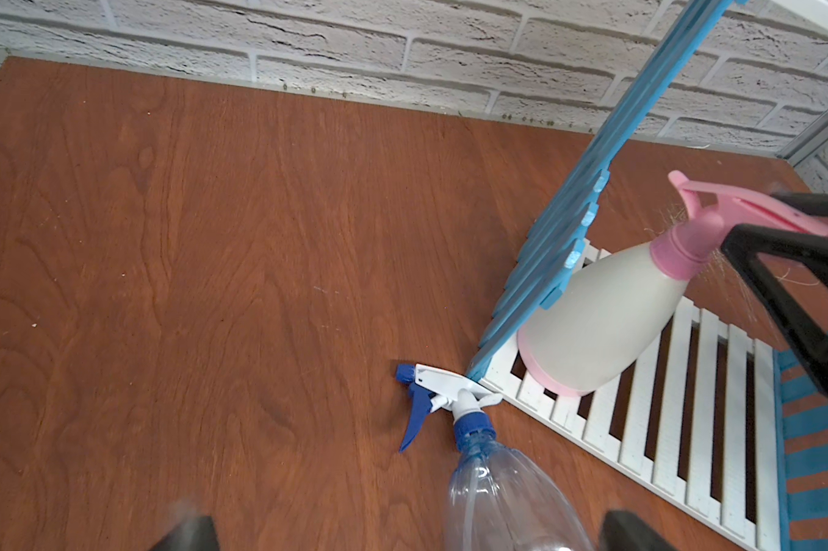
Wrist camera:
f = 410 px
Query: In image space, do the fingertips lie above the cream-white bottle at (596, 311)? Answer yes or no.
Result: No.
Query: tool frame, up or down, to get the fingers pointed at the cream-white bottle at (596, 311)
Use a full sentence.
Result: For pointing at the cream-white bottle at (596, 311), the required vertical shift in the gripper's own frame is down.
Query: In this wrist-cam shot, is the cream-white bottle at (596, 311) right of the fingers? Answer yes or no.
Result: yes
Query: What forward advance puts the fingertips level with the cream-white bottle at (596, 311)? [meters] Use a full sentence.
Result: Counting only the direction the gripper points, the cream-white bottle at (596, 311) is ahead of the jaw tips by 0.20 meters.
